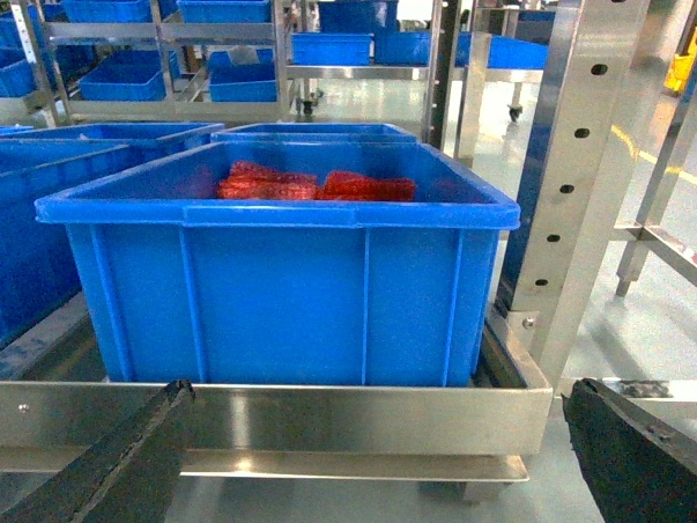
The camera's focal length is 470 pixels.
In your own frame, how far and which ways do you need to move to touch the rail @ (303, 417), in mm? Answer: To land the fingertips on the rail @ (303, 417), translate the gripper 38 mm to the left, 213 mm down and 200 mm forward.
